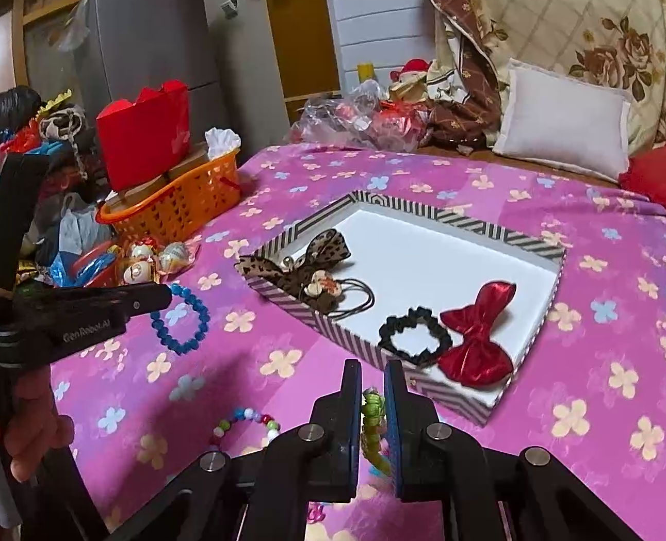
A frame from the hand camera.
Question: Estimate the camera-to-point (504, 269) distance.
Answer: 33.7 centimeters.

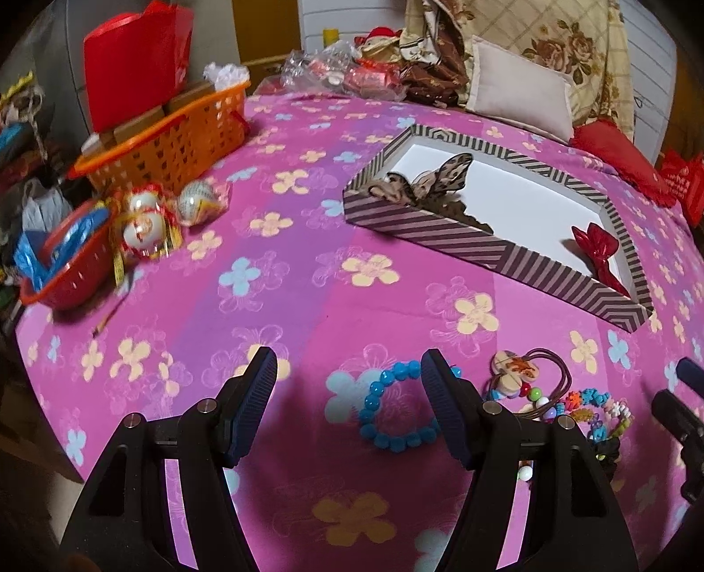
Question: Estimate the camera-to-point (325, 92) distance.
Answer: 63.7 centimeters.

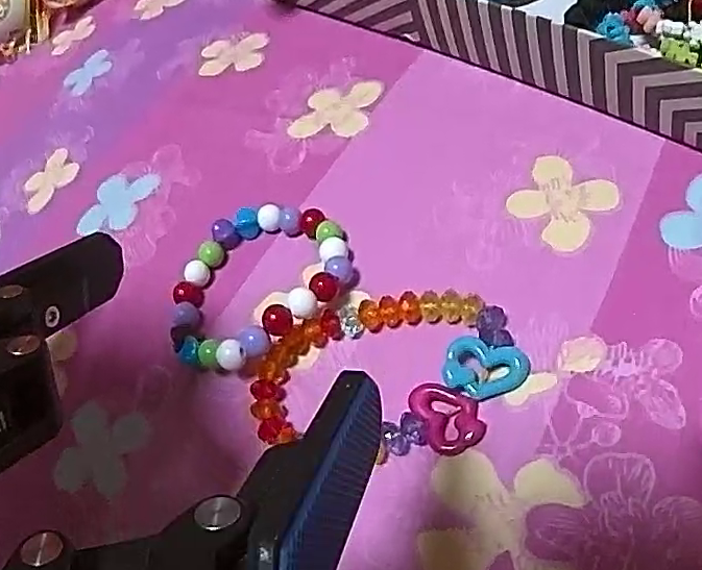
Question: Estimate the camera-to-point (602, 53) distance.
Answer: 19.7 centimeters.

